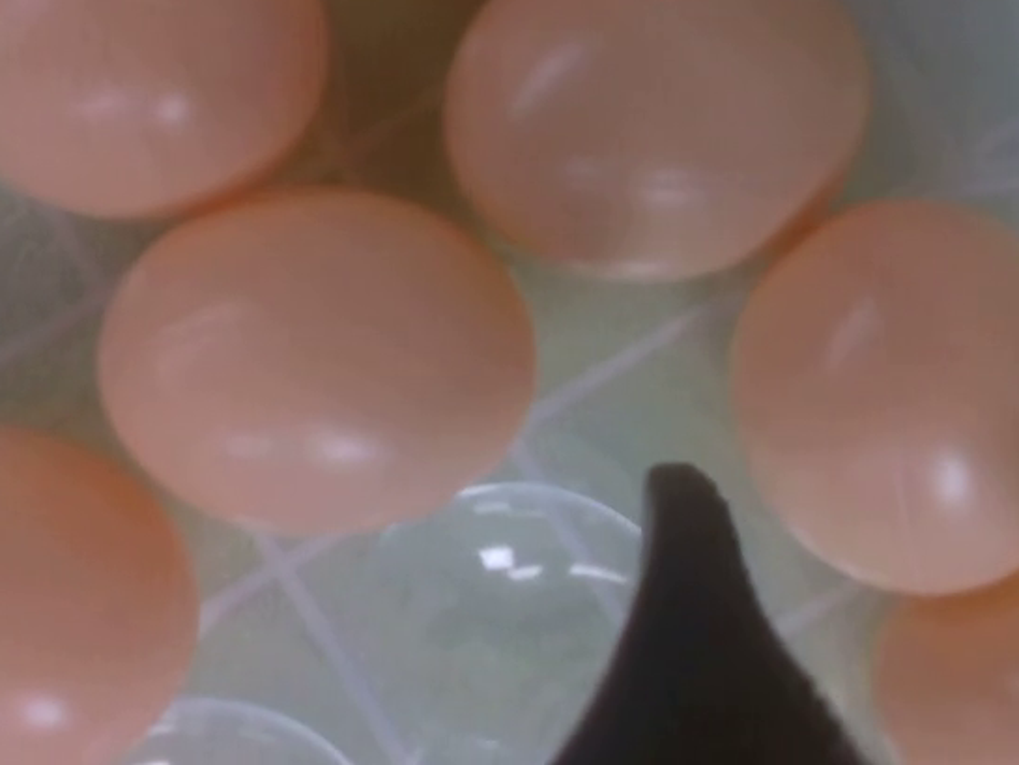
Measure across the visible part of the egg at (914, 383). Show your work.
Actual size ≈ 5.3 cm
Edges: (914, 201), (914, 593)
Size in pixels = 593 − 201 = 392 px
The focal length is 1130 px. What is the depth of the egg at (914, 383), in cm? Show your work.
Distance from the camera = focal length × actual size / size in pixels = 1130 × 5.3 / 392 = 15.3 cm
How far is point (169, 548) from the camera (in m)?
0.155
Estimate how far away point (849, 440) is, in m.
0.144
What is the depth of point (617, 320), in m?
0.176
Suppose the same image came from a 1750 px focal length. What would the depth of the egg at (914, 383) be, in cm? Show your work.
Distance from the camera = focal length × actual size / size in pixels = 1750 × 5.3 / 392 = 23.7 cm
